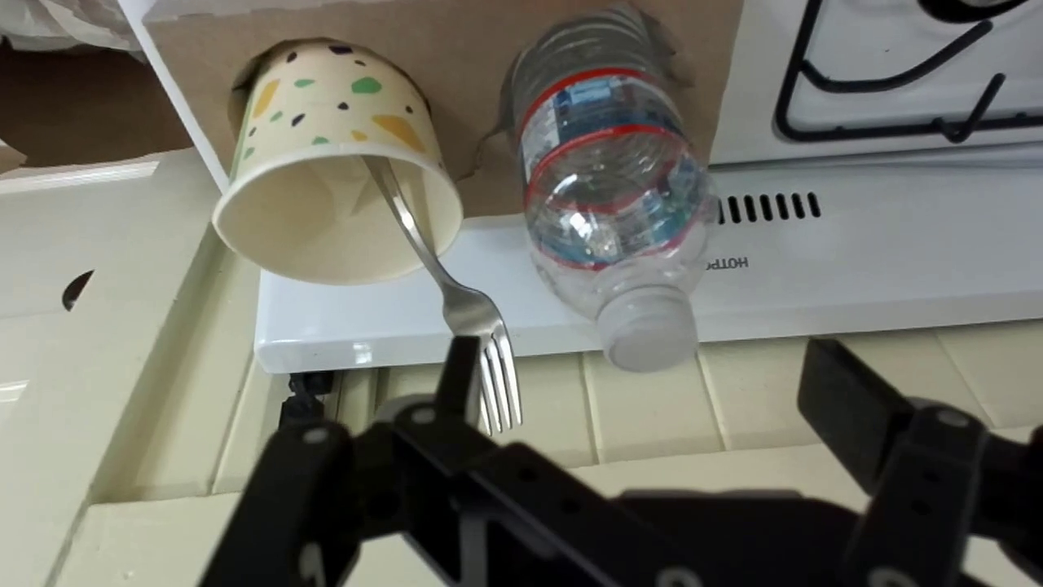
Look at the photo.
will need to grip the cup @ x=335, y=111, how wide is it
a: 5 cm b: 8 cm c: 14 cm
b
Which one is deeper in the image, the fork @ x=473, y=316 or the bottle @ x=621, y=196?
a: the fork b: the bottle
a
